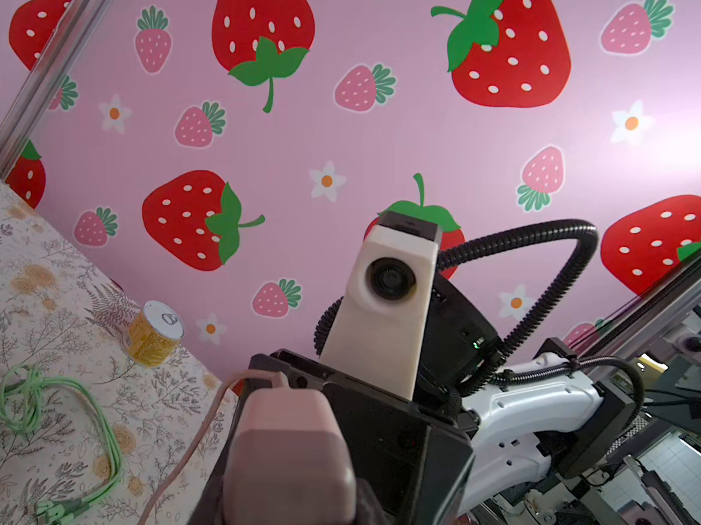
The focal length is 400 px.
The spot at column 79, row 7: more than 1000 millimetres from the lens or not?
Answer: nope
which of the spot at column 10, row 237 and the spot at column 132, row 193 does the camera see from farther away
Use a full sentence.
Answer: In this photo, of the spot at column 10, row 237 and the spot at column 132, row 193, the more distant one is the spot at column 132, row 193.
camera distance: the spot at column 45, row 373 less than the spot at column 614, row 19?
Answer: yep
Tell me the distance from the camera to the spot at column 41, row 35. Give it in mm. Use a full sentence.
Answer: In camera coordinates, the spot at column 41, row 35 has a depth of 584 millimetres.
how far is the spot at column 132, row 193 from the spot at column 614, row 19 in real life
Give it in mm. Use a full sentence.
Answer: Measured in 3D, the distance from the spot at column 614, row 19 to the spot at column 132, row 193 is 809 millimetres.
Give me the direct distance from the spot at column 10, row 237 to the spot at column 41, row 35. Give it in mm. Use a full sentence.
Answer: The segment joining the spot at column 10, row 237 and the spot at column 41, row 35 has a length of 317 millimetres.
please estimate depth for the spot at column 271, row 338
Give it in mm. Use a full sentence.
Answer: From where the picture was taken, the spot at column 271, row 338 is about 741 millimetres away.
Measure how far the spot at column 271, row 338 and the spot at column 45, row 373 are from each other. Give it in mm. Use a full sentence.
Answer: The estimated distance from the spot at column 45, row 373 to the spot at column 271, row 338 is 384 millimetres.
